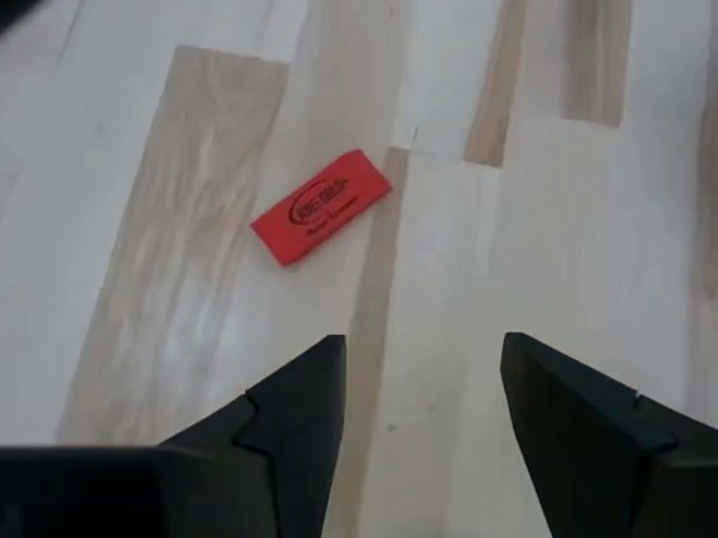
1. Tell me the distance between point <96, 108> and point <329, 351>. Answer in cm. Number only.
15.5
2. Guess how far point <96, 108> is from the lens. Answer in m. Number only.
0.189
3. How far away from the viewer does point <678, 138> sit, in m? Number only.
0.182
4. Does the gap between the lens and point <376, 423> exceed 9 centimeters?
yes
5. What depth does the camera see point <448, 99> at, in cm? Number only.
18.7
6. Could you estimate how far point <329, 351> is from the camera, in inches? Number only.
3.7
